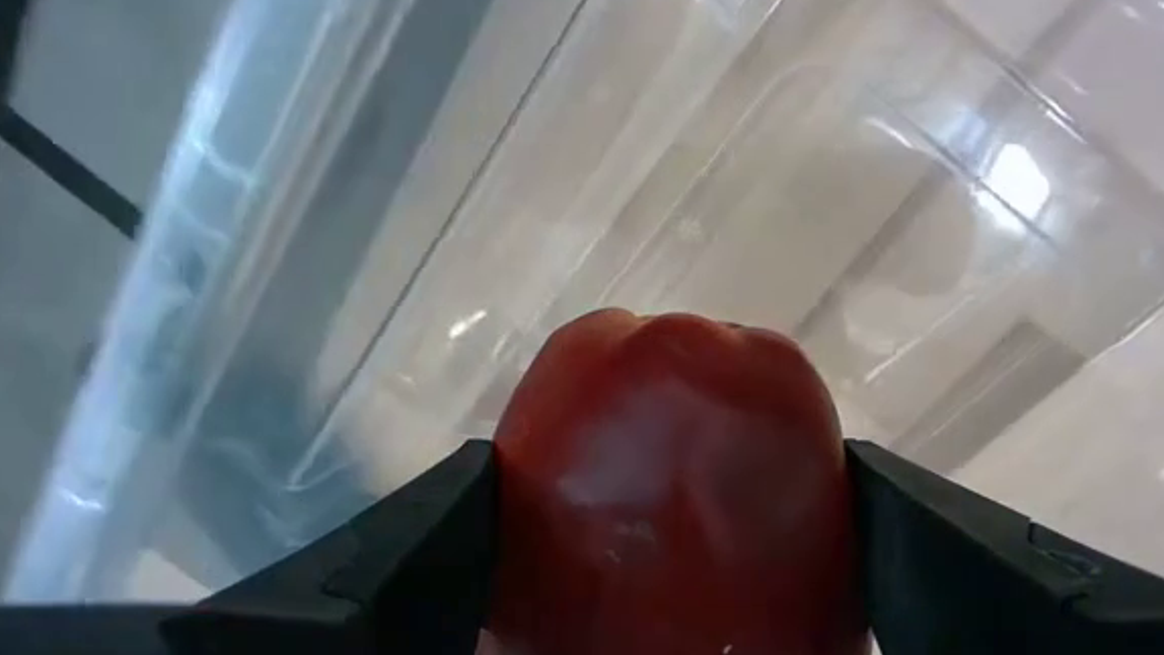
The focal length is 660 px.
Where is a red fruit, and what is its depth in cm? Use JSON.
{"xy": [678, 603], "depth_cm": 8.7}
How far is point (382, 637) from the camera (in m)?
0.062
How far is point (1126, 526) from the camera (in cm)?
20.6
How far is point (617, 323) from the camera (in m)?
0.104
